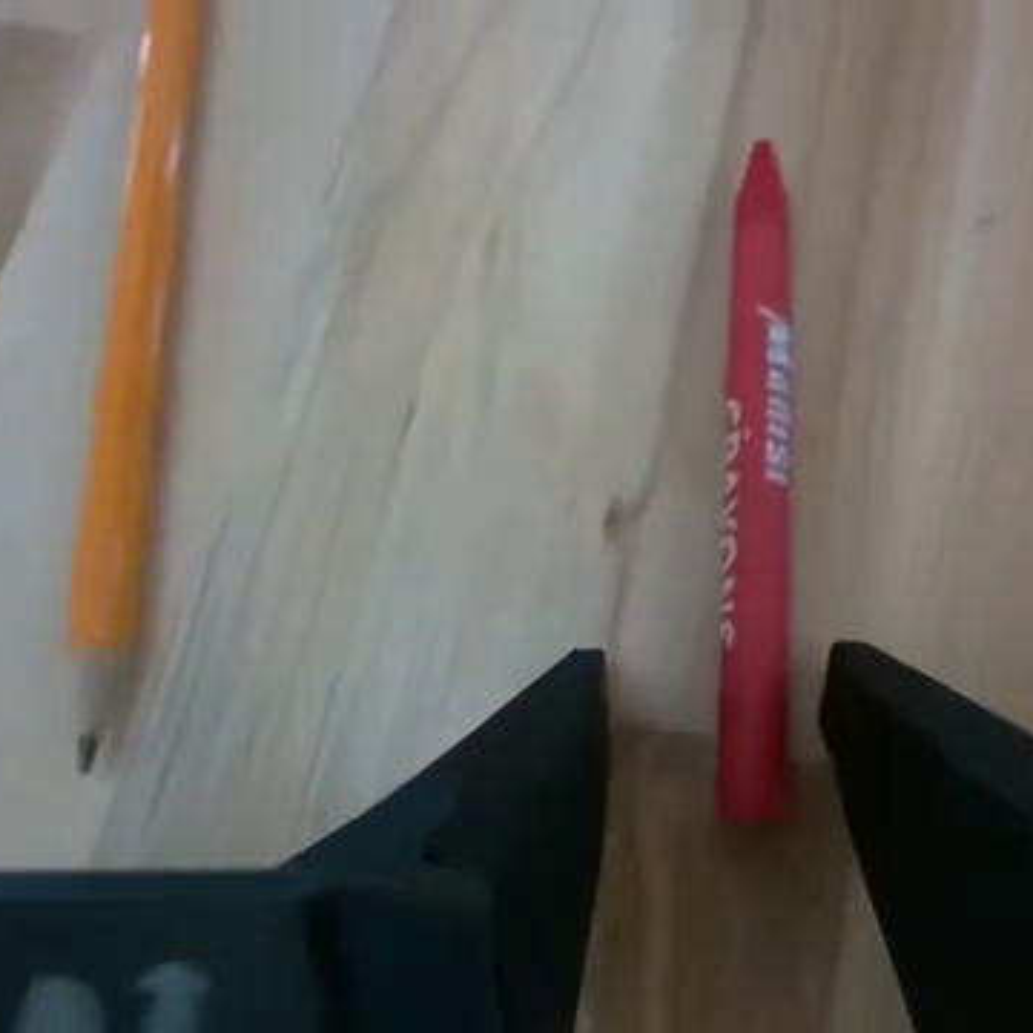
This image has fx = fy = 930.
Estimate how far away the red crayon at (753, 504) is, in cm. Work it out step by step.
Real size ≈ 8.3 cm
Edges: (753, 147), (753, 822)
Apparent size = 822 - 147 = 675 px
Depth = focal length · real size / apparent size = 930 · 8.3 / 675 = 11.4 cm
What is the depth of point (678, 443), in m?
0.112
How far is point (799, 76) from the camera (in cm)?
12.4
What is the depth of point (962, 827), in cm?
7.3
